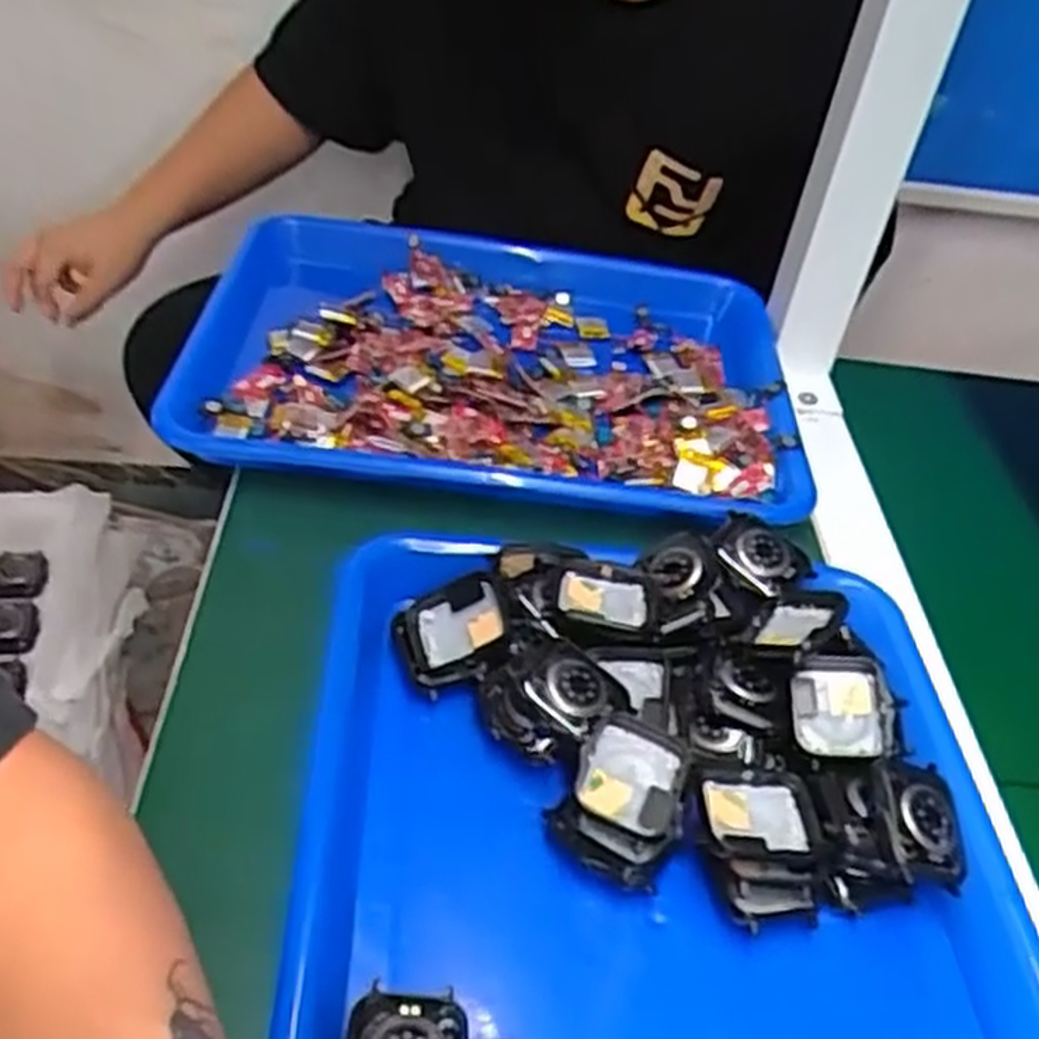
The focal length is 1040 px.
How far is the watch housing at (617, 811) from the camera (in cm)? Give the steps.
Edges: (660, 733), (589, 869)
Actual span ≈ 5.6 cm
Apparent span = √((660 − 589)² + (869 − 733)²) = 153 px
Depth = focal length × actual span / apparent span = 1040 × 5.6 / 153 = 38.1 cm
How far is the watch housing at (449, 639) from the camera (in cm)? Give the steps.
Edges: (400, 660), (504, 608)
Actual span ≈ 4.9 cm
Apparent span = √((504 − 400)² + (660 − 608)²) = 116 px
Depth = focal length × actual span / apparent span = 1040 × 4.9 / 116 = 43.9 cm
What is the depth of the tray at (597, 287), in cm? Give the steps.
Edges: (151, 412), (815, 487)
Actual span ≈ 38.8 cm
Apparent span = √((815 − 151)² + (487 − 412)²) = 668 px
Depth = focal length × actual span / apparent span = 1040 × 38.8 / 668 = 60.4 cm
